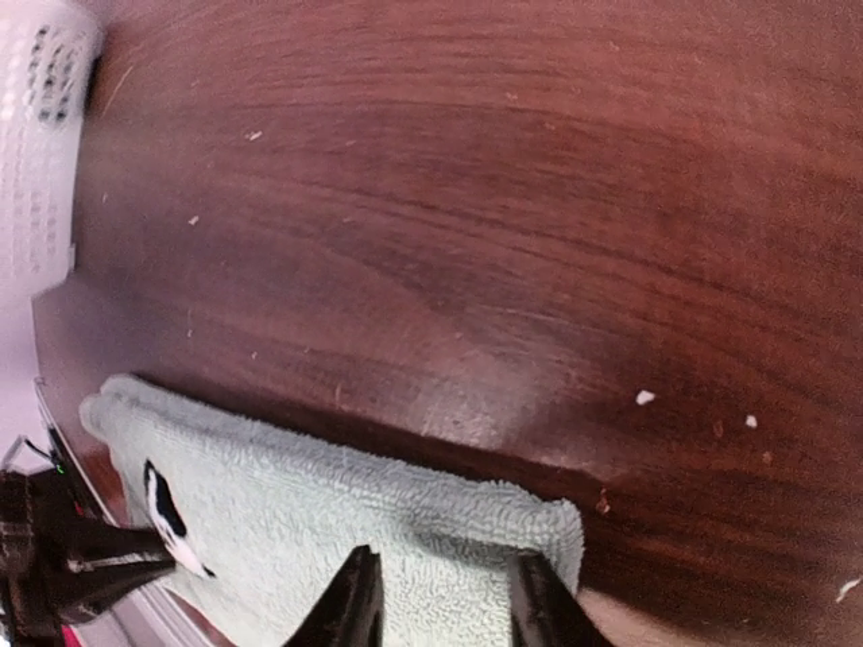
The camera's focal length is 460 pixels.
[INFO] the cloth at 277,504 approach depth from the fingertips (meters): 0.031
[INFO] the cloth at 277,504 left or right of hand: left
